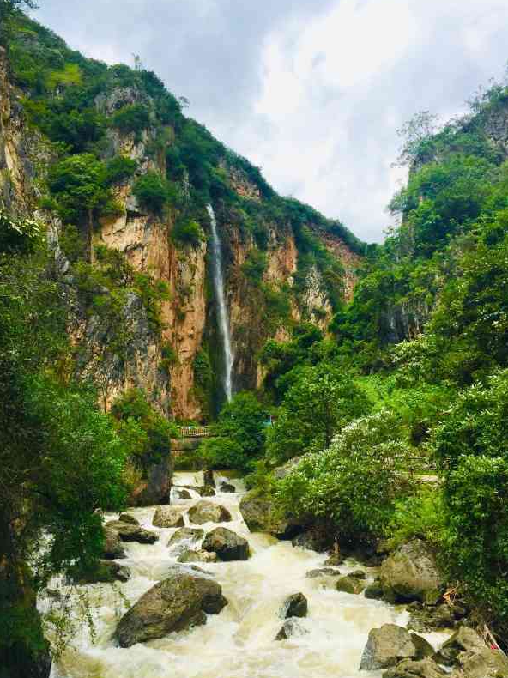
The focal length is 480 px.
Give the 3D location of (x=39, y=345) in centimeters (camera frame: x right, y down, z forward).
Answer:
(-325, 10, 713)

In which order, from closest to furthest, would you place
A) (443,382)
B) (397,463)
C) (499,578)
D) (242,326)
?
(499,578) < (397,463) < (443,382) < (242,326)

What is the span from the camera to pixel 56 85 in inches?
1635

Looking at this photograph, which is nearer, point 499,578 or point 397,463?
point 499,578

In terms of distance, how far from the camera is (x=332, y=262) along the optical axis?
63.7 metres

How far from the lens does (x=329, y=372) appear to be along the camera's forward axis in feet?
77.6

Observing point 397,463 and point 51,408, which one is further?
point 397,463

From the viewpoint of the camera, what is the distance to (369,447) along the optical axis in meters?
14.3

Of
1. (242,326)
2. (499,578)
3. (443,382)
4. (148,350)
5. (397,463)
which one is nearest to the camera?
(499,578)

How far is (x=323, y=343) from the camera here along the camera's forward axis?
117 ft

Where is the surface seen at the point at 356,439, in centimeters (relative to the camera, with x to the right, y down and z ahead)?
(322, 318, 1500)

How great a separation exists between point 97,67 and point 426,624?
54.2 metres

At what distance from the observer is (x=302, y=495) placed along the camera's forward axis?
14818mm

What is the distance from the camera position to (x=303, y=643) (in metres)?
9.14

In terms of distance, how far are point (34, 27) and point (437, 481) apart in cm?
5845

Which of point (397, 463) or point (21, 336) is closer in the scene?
point (21, 336)

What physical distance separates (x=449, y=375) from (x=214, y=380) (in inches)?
947

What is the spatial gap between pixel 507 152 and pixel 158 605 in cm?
5066

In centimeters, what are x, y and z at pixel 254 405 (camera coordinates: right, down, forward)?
(1, 430, 3058)

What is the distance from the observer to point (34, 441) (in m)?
6.66

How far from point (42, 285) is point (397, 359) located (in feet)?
72.1

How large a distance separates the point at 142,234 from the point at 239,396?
14.0 m

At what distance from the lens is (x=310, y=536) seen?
49.6 ft
